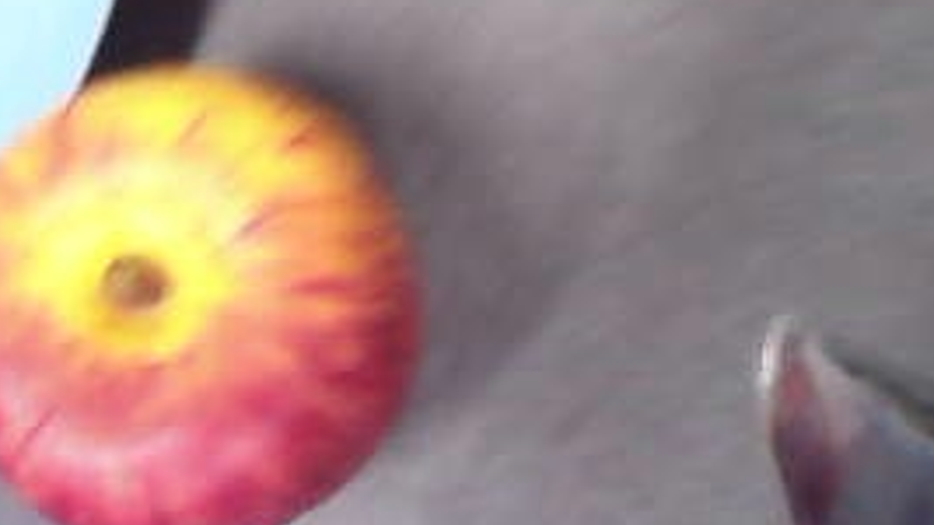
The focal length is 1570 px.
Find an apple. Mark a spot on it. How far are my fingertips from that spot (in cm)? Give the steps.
Where the fingertips would meet: pixel (246, 437), depth ≈ 12.3 cm
Apple: pixel (180, 271), depth ≈ 21.5 cm
Forward = object depth - fingertip depth = 21.5 - 12.3 = 9.2 cm
Right of the fingertips ≈ -0.8 cm
Down from the fingertips ≈ -0.1 cm
Distance = sqrt(forward^2 + right^2 + down^2) = sqrt(9.2^2 + (-0.8)^2 + (-0.1)^2) = 9.2 cm
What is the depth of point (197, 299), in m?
0.213
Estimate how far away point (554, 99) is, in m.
0.275
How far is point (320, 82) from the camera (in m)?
0.282
